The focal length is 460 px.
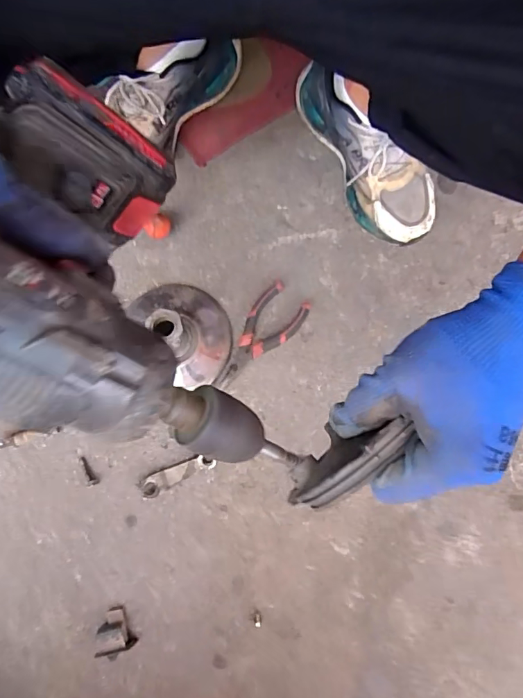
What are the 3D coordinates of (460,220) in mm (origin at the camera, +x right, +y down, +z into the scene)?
(257, -165, 596)

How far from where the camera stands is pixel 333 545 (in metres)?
0.522

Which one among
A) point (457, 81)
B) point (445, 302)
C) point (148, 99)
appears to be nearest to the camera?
point (457, 81)

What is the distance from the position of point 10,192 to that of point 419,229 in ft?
1.524

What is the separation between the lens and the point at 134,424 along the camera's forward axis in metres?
0.213

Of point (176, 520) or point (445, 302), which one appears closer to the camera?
point (176, 520)

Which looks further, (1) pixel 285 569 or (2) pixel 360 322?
(2) pixel 360 322

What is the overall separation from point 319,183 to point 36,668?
637 mm

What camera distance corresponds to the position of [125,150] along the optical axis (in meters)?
0.316

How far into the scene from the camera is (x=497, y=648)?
0.492 m

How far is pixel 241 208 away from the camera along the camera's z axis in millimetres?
589

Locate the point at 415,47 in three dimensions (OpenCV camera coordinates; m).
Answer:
(0.111, -0.217, 0.333)

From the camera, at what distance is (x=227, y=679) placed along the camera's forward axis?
1.585 ft

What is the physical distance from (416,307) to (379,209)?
0.132 m

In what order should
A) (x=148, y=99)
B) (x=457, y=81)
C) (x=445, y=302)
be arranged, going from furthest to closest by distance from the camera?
(x=445, y=302)
(x=148, y=99)
(x=457, y=81)

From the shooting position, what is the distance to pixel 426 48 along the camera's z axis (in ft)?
1.081

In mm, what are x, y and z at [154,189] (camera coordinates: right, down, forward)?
(-78, -115, 334)

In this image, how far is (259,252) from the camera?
22.84 inches

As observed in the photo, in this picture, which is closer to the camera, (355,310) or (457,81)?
(457,81)

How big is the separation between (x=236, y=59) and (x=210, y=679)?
0.711 metres

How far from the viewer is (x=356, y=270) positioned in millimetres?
580

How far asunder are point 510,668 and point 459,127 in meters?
0.533

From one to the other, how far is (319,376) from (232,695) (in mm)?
351
